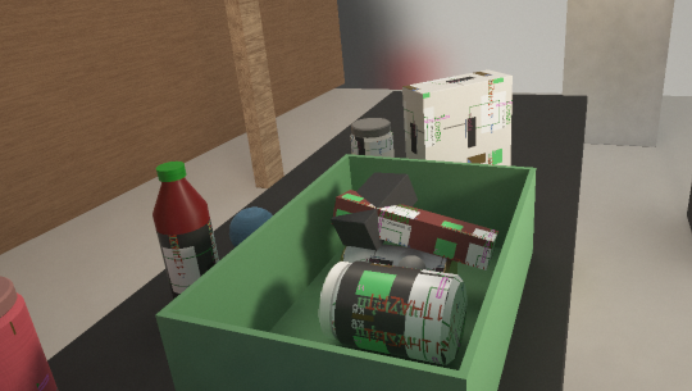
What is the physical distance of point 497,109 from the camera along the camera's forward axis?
82.2cm

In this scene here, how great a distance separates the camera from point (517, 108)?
1.321 metres

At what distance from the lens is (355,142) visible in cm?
87.9

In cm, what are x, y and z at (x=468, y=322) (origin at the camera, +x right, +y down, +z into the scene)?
(13.4, 13.8, 60.6)

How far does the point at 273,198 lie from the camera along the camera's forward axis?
969 mm

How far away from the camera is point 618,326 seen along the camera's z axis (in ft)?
6.424

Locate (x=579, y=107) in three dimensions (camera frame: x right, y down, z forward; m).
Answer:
(0.559, -0.211, 1.286)

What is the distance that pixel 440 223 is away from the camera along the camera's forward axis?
62.8 cm

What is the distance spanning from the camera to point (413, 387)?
392 mm

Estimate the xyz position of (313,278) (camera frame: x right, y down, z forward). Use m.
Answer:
(-0.040, 0.105, 0.716)

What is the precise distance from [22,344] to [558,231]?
635mm

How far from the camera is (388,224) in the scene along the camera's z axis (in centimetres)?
64.1

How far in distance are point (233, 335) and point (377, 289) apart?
0.151m

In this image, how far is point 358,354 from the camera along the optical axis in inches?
15.92
